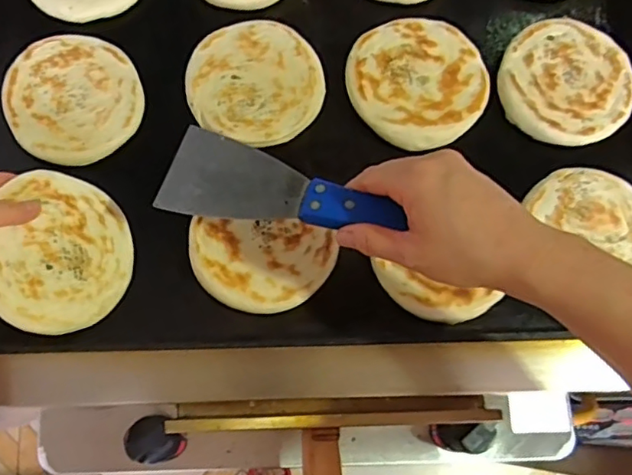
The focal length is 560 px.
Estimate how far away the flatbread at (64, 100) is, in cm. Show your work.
Endpoints: (0, 100), (145, 100)
Physical size ~ 13.5 cm
Size in the image = 145 - 0 = 145 px
Distance = focal length * physical size / size in the image = 560 * 13.5 / 145 = 52.1 cm
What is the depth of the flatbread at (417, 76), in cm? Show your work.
Endpoints: (345, 84), (490, 84)
Physical size ~ 13.6 cm
Size in the image = 490 - 345 = 145 px
Distance = focal length * physical size / size in the image = 560 * 13.6 / 145 = 52.5 cm
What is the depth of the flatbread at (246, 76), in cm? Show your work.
Endpoints: (184, 83), (326, 83)
Physical size ~ 13.3 cm
Size in the image = 326 - 184 = 142 px
Distance = focal length * physical size / size in the image = 560 * 13.3 / 142 = 52.5 cm
